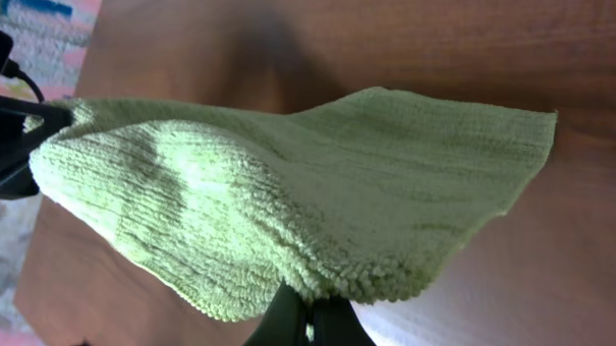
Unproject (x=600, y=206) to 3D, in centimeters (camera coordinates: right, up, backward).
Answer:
(19.2, -2.2, -21.5)

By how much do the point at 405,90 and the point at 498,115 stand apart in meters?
0.083

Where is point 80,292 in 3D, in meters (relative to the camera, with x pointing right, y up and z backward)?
(-0.397, -0.209, -0.573)

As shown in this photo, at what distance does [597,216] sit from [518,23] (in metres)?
0.156

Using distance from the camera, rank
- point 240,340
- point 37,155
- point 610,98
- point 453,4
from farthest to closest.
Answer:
point 240,340
point 453,4
point 610,98
point 37,155

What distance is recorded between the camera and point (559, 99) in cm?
23.7

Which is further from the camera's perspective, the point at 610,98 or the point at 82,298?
the point at 82,298

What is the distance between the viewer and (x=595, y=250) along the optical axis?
21.3 centimetres

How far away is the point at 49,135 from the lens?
0.215 metres

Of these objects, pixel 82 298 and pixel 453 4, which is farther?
pixel 82 298

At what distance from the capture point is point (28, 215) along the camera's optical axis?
0.948 metres

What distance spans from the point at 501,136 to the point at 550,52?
0.242ft

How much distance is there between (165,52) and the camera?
0.563 m

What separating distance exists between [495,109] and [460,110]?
0.081 feet

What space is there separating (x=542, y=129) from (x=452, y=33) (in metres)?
0.115

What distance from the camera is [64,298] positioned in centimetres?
60.2

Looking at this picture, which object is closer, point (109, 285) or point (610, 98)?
point (610, 98)

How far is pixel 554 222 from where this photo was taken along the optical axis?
8.93 inches

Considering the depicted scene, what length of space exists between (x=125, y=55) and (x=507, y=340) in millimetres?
741

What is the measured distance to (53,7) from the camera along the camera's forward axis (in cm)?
90.8

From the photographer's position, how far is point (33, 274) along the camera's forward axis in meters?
0.701

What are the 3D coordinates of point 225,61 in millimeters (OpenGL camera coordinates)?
(-116, 157, -464)

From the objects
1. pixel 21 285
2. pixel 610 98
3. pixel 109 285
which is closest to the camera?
pixel 610 98
